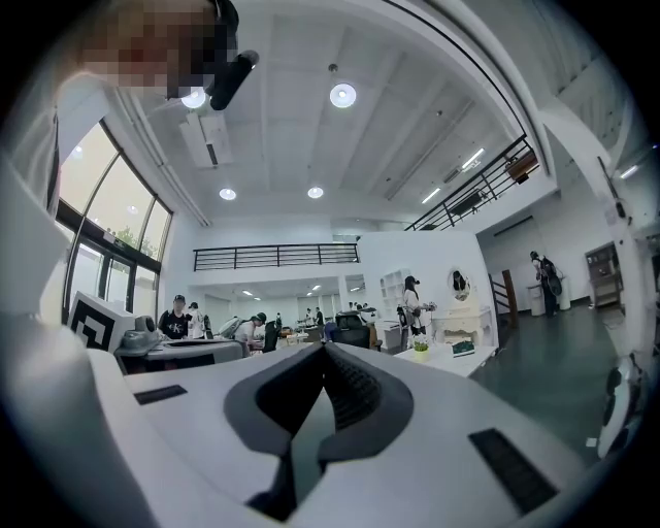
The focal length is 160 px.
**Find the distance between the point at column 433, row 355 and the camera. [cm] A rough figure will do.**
95cm, roughly.

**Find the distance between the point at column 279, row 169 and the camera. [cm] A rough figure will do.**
477cm, roughly.

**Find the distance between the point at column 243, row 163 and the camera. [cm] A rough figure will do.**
407cm, roughly.

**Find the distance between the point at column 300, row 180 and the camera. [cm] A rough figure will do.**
546cm, roughly.

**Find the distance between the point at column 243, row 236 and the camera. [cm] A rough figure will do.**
515cm, roughly.

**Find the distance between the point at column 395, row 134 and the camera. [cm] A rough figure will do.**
395cm, roughly.

